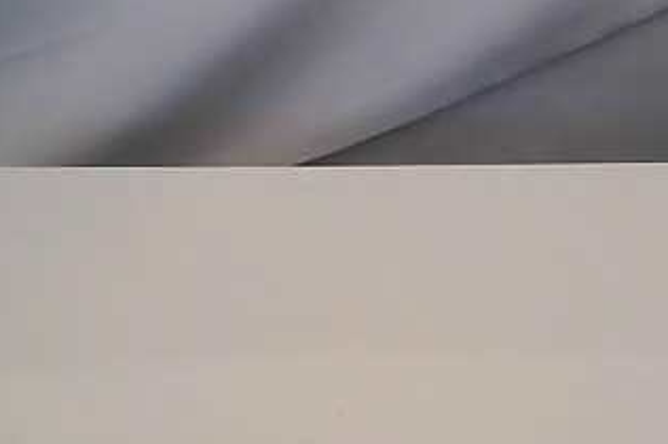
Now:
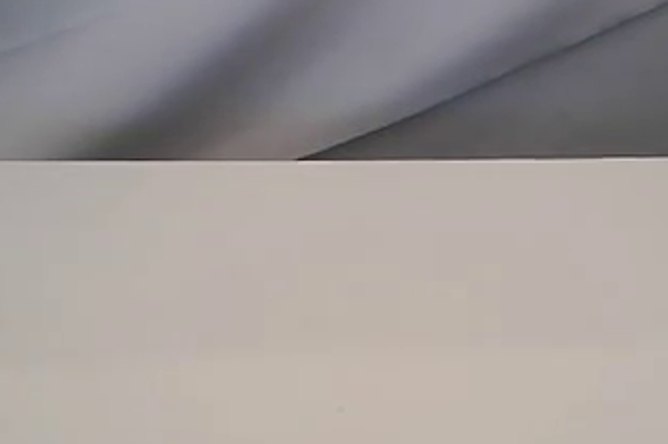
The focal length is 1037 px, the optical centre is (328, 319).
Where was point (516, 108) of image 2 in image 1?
[517, 114]
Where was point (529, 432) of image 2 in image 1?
[532, 434]
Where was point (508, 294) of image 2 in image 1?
[510, 297]
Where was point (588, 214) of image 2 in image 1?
[590, 217]
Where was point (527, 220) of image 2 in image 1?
[529, 224]
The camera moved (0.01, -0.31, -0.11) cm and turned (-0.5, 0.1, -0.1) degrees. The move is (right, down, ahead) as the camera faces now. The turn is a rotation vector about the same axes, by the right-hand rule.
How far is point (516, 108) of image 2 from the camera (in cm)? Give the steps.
In image 1: (517, 114)
Lens distortion: small
Corrected for the turn = (517, 114) rotated by (0.5, -0.1, 0.1) degrees = (516, 105)
Disparity in y = 105 - 108 = -3 px, too small to triangulate
Estimated depth ≈ 93.6 cm
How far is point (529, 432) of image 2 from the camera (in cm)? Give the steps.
In image 1: (532, 434)
Lens distortion: small
Corrected for the turn = (532, 434) rotated by (0.5, -0.1, 0.1) degrees = (530, 425)
Disparity in y = 425 - 432 = -7 px, too small to triangulate
Estimated depth ≈ 43.3 cm
